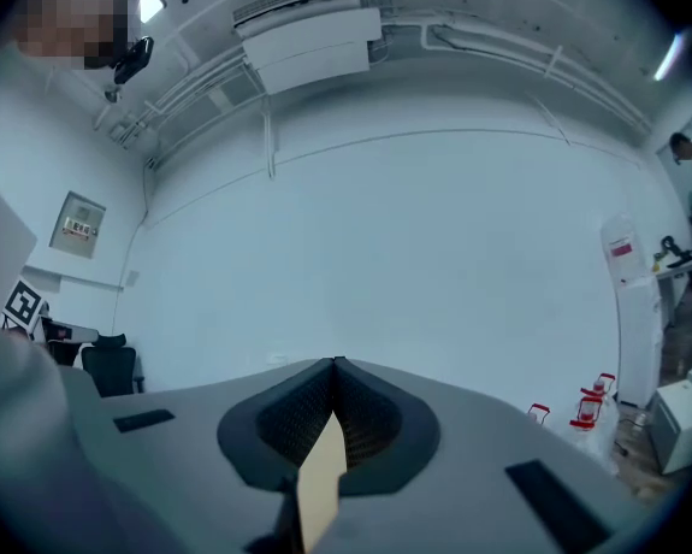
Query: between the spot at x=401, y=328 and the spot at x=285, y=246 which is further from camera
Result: spot at x=285, y=246
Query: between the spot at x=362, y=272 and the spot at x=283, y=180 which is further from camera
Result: spot at x=283, y=180
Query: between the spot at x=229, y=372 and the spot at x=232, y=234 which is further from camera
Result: spot at x=232, y=234
